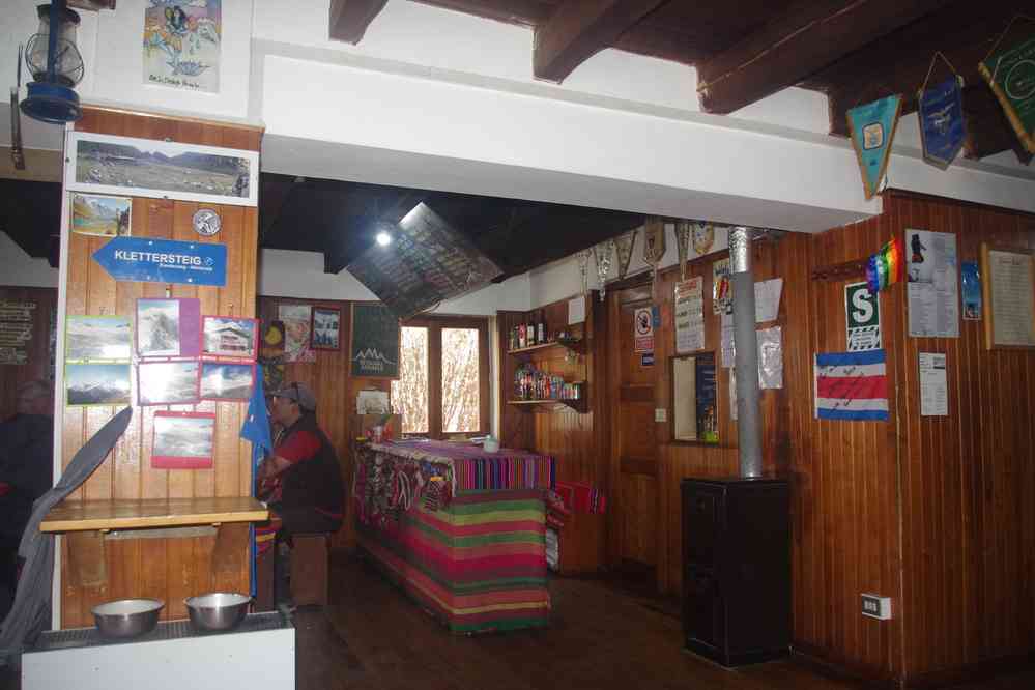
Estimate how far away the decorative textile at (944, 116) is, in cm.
268.5
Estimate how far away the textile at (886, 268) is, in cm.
332.6
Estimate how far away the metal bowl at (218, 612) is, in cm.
207.3
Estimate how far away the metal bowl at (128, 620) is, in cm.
199.6
